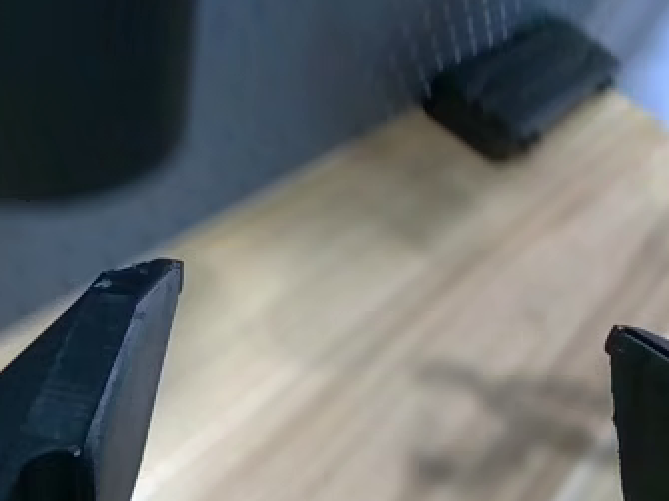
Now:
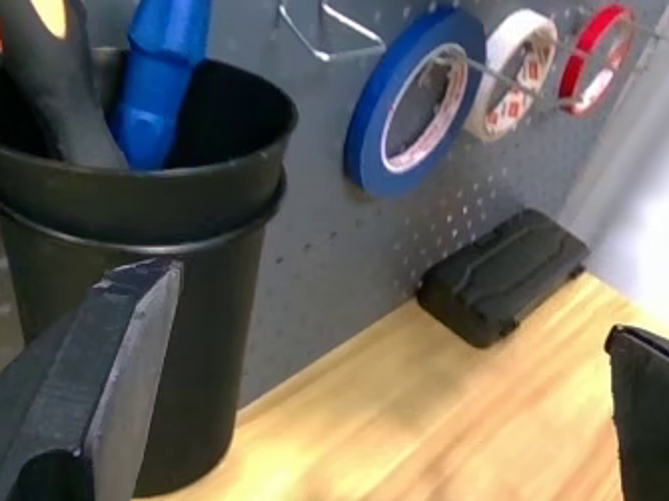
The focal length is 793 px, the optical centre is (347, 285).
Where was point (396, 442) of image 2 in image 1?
[399, 260]
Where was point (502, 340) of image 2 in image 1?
[523, 152]
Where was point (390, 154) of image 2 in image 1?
out of view
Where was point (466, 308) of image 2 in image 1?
[482, 115]
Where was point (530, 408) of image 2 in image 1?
[555, 229]
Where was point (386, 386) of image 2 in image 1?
[388, 199]
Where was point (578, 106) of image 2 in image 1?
out of view
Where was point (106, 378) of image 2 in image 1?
on the gripper
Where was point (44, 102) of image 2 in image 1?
out of view
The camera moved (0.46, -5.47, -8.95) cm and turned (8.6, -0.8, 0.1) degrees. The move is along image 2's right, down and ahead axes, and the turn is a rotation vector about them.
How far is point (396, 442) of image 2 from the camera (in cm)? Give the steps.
Same point in image 1: (399, 260)
Lens distortion: small
Without the rotation = (399, 260) rotated by (-8.6, 0.8, -0.1) degrees = (411, 379)
Shift in y = 379 - 442 = -63 px
Pixels from centre = 379 - 285 = 94 px
Depth = (focal length * move down - pixels from centre * move ahead) / shift = (793 * (-5.47) - 94 * (-8.95)) / (-63) = (-4337.71 - (-841.3)) / (-63) = -3496.41 / (-63) = 55.5 cm
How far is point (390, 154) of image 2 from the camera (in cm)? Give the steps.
Same point in image 1: out of view, so can't triangulate
Depth by eye ~ 47.2 cm
